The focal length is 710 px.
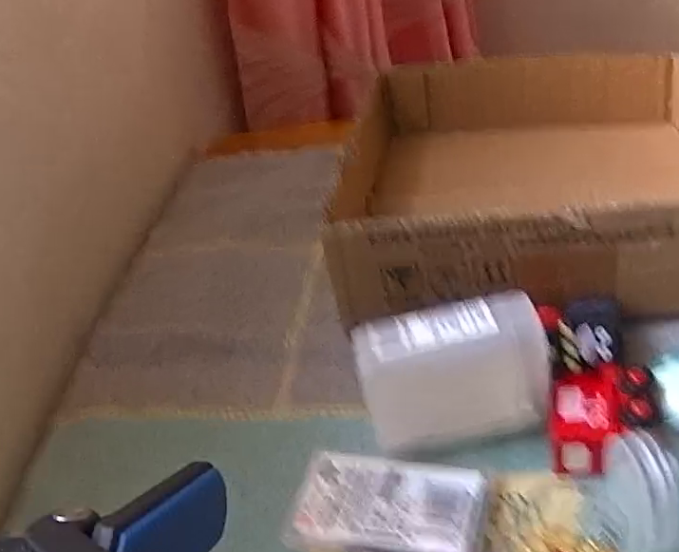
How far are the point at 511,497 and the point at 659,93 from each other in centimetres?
38.0

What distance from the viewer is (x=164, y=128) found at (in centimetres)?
59.6

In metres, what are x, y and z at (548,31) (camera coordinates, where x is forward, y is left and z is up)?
(1.195, -0.367, 0.449)

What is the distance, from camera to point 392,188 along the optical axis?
0.508 m

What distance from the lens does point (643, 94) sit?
0.526 metres

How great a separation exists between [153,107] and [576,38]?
2.950 ft

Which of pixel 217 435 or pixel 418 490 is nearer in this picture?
pixel 418 490

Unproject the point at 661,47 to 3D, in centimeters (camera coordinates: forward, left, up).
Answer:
(117.6, -58.6, 43.5)

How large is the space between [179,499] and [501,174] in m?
0.430

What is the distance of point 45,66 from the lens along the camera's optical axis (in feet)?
1.396

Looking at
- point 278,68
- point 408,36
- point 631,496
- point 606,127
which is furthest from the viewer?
point 408,36

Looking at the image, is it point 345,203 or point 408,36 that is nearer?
point 345,203

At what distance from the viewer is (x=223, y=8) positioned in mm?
724

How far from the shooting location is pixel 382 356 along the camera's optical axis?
0.304 meters

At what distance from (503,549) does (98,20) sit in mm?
448

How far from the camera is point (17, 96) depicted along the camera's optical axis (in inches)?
15.62

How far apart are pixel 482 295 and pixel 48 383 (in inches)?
10.54

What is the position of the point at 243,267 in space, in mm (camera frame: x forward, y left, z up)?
(474, 65, 6)

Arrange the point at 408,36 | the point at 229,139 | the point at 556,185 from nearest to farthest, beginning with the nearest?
the point at 556,185, the point at 229,139, the point at 408,36

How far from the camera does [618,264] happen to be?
34.8 cm

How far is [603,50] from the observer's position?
3.926 feet

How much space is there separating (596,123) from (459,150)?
12.1cm

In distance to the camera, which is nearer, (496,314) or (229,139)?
(496,314)
